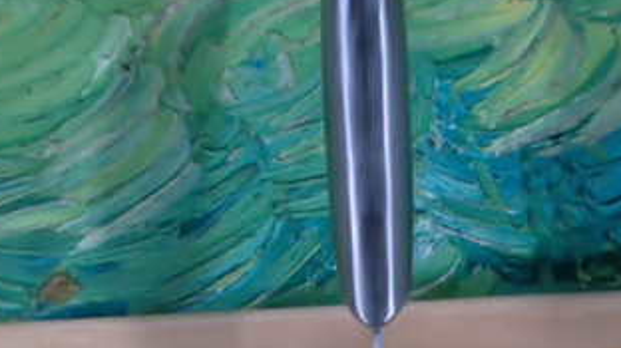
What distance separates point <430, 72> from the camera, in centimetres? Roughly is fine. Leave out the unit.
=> 24
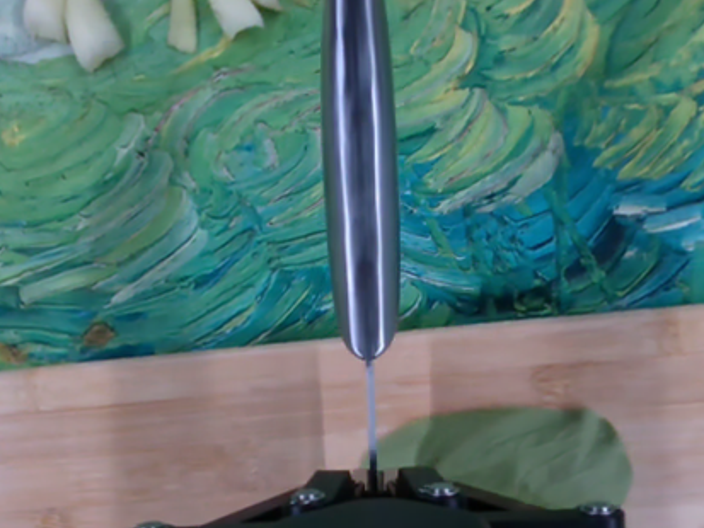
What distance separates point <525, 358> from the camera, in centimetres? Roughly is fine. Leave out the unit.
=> 23
